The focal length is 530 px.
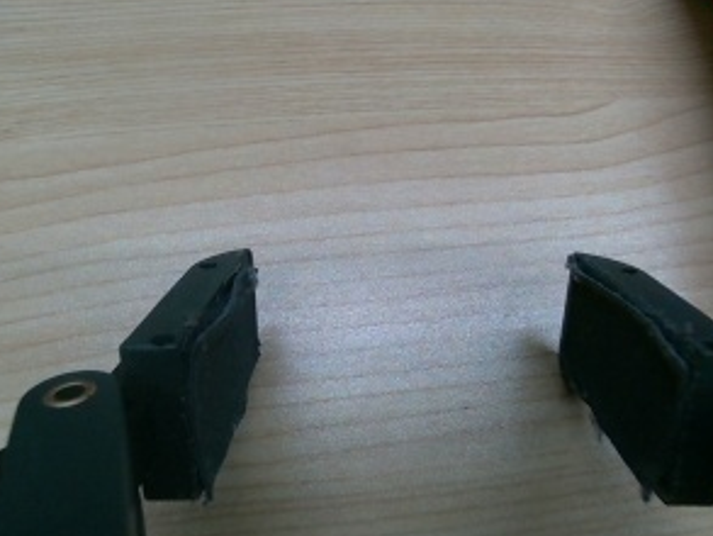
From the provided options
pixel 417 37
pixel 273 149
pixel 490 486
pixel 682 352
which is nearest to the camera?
pixel 682 352

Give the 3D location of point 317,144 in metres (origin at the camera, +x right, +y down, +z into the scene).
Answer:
(-0.010, -0.031, 0.134)

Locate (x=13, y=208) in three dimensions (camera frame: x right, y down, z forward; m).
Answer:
(-0.082, -0.014, 0.125)

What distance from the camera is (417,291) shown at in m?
0.12

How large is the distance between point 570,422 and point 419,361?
0.03 metres

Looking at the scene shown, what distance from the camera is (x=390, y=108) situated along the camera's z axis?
140 mm

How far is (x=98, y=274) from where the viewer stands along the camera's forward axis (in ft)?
0.38

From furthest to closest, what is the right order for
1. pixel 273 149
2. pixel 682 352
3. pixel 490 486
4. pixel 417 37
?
1. pixel 417 37
2. pixel 273 149
3. pixel 490 486
4. pixel 682 352

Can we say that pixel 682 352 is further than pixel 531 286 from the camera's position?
No

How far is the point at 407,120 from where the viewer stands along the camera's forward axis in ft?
0.46

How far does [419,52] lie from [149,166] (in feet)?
0.27

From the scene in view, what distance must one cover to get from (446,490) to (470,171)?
0.07 meters

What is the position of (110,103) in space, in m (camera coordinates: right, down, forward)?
(-0.066, -0.044, 0.141)

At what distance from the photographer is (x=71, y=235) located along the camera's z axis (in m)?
0.12

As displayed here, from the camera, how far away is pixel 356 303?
114 millimetres

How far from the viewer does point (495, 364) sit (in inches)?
4.22

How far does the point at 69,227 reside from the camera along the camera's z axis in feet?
0.40

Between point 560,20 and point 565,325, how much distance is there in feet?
0.35

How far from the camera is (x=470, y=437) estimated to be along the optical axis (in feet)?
0.33

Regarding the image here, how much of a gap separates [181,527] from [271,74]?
113mm

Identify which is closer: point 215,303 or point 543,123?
point 215,303

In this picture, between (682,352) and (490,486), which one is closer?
(682,352)
